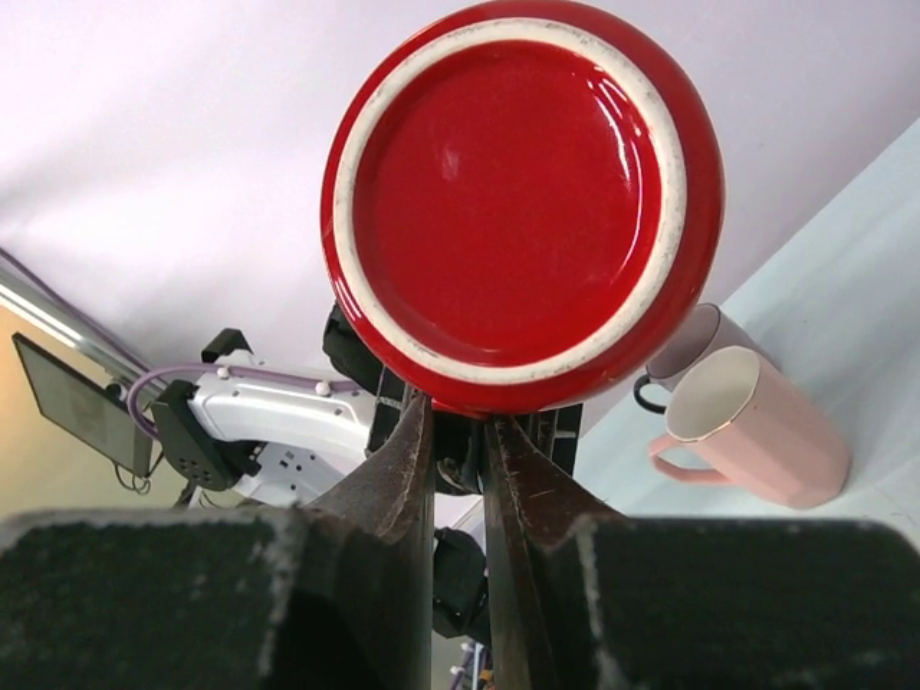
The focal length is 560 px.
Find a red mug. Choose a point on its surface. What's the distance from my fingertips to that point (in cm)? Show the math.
Where the fingertips would meet: pixel (461, 412), depth ~ 14.9 cm
Red mug: pixel (522, 209), depth ~ 11.4 cm
Forward = object depth - fingertip depth = 11.4 - 14.9 = -3.5 cm
Right of the fingertips ~ 1.3 cm
Down from the fingertips ~ -4.5 cm
Total distance = sqrt(forward**2 + right**2 + down**2) = sqrt((-3.5)**2 + 1.3**2 + (-4.5)**2) = 5.8 cm
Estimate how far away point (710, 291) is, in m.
0.738
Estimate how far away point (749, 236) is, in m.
0.702
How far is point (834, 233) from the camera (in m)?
0.583
